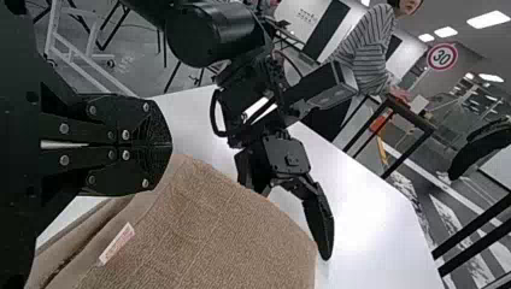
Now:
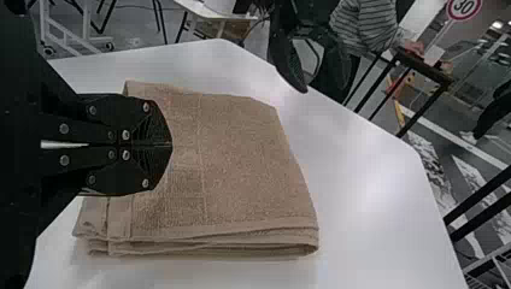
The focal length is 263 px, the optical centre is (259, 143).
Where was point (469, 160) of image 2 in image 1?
[445, 200]
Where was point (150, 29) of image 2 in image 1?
[150, 50]
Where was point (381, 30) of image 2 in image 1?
[373, 77]
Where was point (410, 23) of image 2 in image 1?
[392, 67]
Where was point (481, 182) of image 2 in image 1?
[456, 222]
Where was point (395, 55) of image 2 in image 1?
[385, 101]
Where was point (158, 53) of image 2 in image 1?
[189, 97]
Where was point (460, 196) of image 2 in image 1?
[437, 236]
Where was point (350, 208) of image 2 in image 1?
[363, 260]
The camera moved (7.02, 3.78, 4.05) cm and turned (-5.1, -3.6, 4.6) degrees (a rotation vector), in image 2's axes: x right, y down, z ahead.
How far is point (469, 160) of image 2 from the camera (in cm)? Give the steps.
Match in image 1: (445, 200)
Lens distortion: small
With the camera's turn undone = (445, 200) rotated by (5.1, 3.6, -4.6) degrees = (472, 162)
Parallax in x = 472 - 469 = 3 px, too small to triangulate
Depth ≈ 399.6 cm
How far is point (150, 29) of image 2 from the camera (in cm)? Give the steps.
Match in image 1: (150, 50)
Lens distortion: small
With the camera's turn undone = (150, 50) rotated by (5.1, 3.6, -4.6) degrees = (157, 34)
Parallax in x = 157 - 150 = 7 px, too small to triangulate
Depth ≈ 282.2 cm
